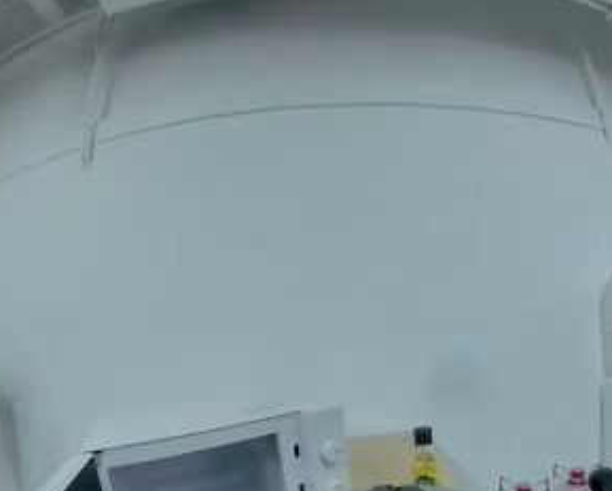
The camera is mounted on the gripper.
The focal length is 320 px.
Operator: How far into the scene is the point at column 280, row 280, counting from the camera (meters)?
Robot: 1.220 meters or so.
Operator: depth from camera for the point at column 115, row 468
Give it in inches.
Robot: Close to 14.9 inches.
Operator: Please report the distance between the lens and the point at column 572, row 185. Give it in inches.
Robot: Maybe 47.9 inches.
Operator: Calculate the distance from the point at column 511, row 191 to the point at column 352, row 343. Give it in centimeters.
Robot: Approximately 95.3 centimeters.
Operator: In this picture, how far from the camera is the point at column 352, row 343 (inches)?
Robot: 44.0 inches from the camera.
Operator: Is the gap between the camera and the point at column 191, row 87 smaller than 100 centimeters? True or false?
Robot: false
